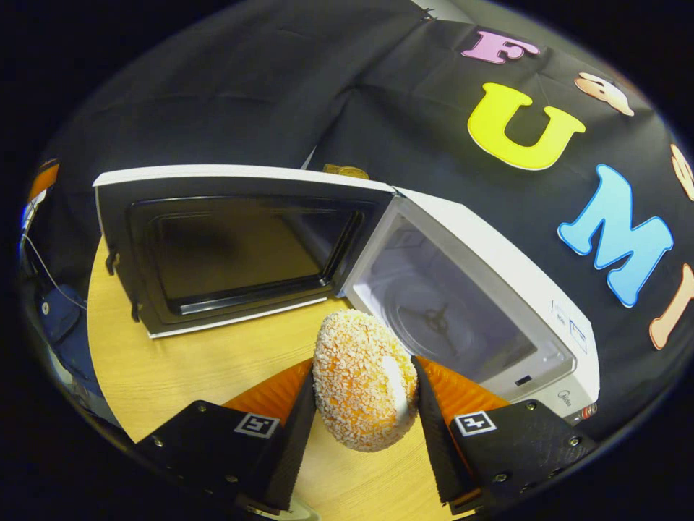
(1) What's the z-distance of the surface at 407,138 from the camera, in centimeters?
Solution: The surface at 407,138 sits about 68.4 centimeters away.
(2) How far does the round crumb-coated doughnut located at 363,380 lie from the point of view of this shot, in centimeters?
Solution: Roughly 10.1 centimeters.
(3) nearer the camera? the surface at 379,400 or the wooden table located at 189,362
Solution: The surface at 379,400 is closer.
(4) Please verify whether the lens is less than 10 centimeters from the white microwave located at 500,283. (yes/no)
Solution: no
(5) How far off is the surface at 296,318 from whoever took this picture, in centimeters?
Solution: 36.5 centimeters.
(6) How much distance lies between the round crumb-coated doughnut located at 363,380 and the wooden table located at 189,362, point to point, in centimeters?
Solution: About 26.2 centimeters, straight-line.
